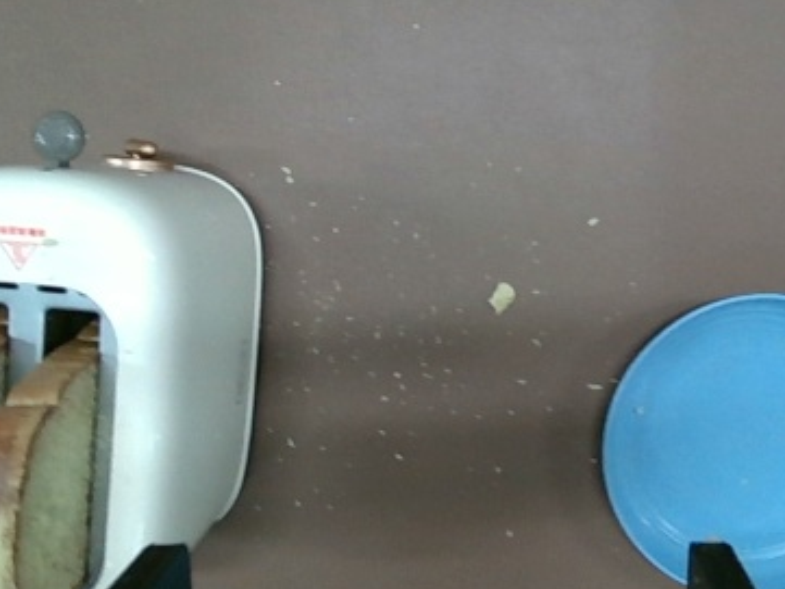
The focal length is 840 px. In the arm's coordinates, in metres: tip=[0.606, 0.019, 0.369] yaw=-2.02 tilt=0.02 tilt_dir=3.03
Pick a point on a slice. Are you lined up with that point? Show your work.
Slice: at (31, 472)
Where the gripper would land: (476, 277)
Gap right in the picture ≈ -0.166 m
Gap up in the picture ≈ -0.039 m
Picture right, in the arm's axes = (cos(yaw), sin(yaw)) = (cos(-2.02), sin(-2.02)) = (-0.434, -0.901)
Picture up, in the arm's axes = (-sin(yaw), cos(yaw)) = (0.901, -0.434)
Move = gap right · picture right + gap up · picture up = -0.166 · (-0.434, -0.901) + (-0.039) · (0.901, -0.434) = (0.037, 0.166) m
Goal = tip + move = (0.606, 0.019) + (0.037, 0.166) = (0.643, 0.185) m
Distance to move = √(0.037² + 0.166²) = 0.170 m
Lined up (within 0.02 m)? 0.170 ≥ 0.02, so no
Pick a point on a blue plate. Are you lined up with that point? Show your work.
Blue plate: at (759, 429)
Where the gripper would land: (476, 277)
Gap right in the picture ≈ 0.183 m
Gap up in the picture ≈ -0.103 m
Picture right, in the arm's axes = (cos(yaw), sin(yaw)) = (cos(-2.02), sin(-2.02)) = (-0.434, -0.901)
Picture up, in the arm's axes = (-sin(yaw), cos(yaw)) = (0.901, -0.434)
Move = gap right · picture right + gap up · picture up = 0.183 · (-0.434, -0.901) + (-0.103) · (0.901, -0.434) = (-0.172, -0.120) m
Goal = tip + move = (0.606, 0.019) + (-0.172, -0.120) = (0.434, -0.101) m
Distance to move = √((-0.172)² + (-0.120)²) = 0.210 m
Lined up (within 0.02 m)? 0.210 ≥ 0.02, so no
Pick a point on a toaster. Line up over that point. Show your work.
Toaster: at (135, 242)
Where the gripper would land: (476, 277)
Gap right in the picture ≈ -0.149 m
Gap up in the picture ≈ 0.042 m
Picture right, in the arm's axes = (cos(yaw), sin(yaw)) = (cos(-2.02), sin(-2.02)) = (-0.434, -0.901)
Picture up, in the arm's axes = (-sin(yaw), cos(yaw)) = (0.901, -0.434)
Move = gap right · picture right + gap up · picture up = -0.149 · (-0.434, -0.901) + 0.042 · (0.901, -0.434) = (0.103, 0.116) m
Goal = tip + move = (0.606, 0.019) + (0.103, 0.116) = (0.709, 0.135) m
Distance to move = √(0.103² + 0.116²) = 0.155 m
Lined up to begin with (within 0.02 m)? 0.155 ≥ 0.02, so no
